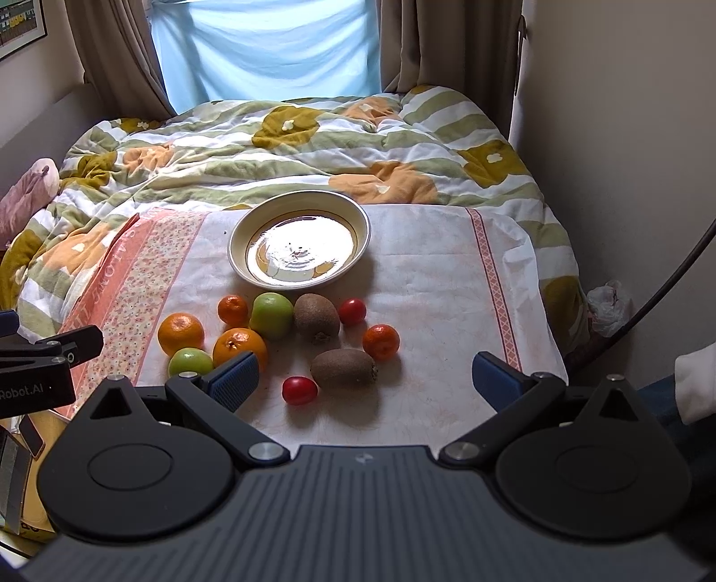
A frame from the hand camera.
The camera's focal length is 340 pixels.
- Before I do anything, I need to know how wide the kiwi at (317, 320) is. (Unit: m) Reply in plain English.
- I'd estimate 0.05 m.
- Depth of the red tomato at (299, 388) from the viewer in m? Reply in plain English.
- 0.32 m, roughly.
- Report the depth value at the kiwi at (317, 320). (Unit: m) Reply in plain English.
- Roughly 0.35 m from the viewpoint.
